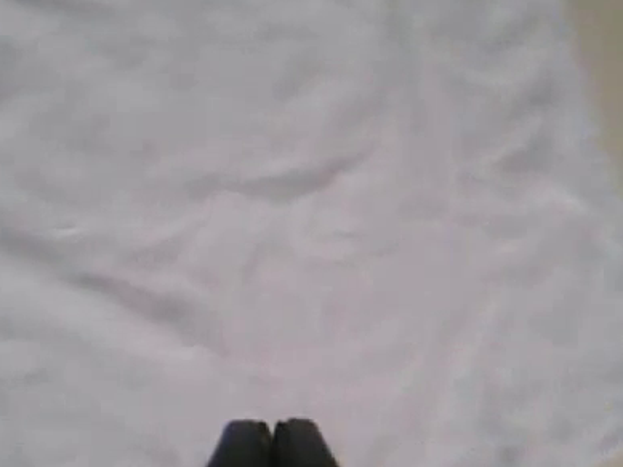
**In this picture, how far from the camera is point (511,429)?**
40.6cm.

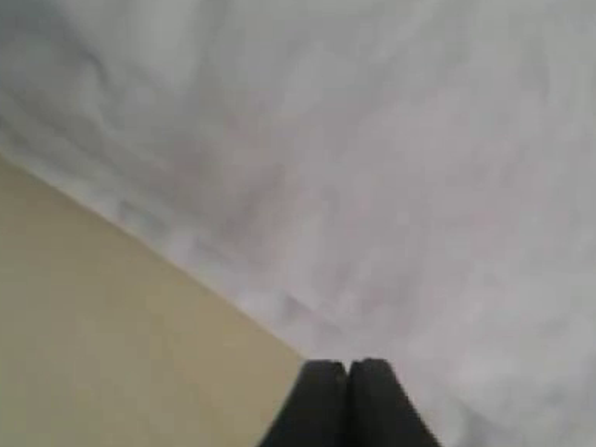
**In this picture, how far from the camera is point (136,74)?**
17.8cm.

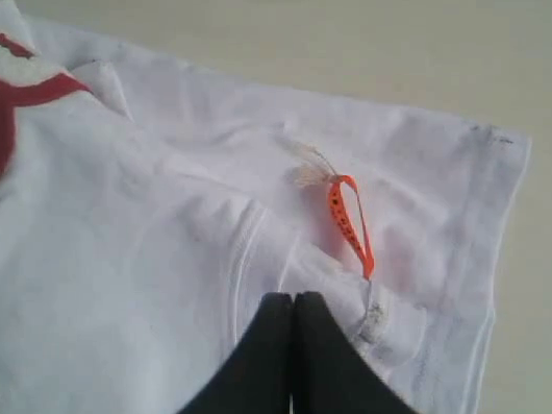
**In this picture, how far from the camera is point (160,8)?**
27.3cm.

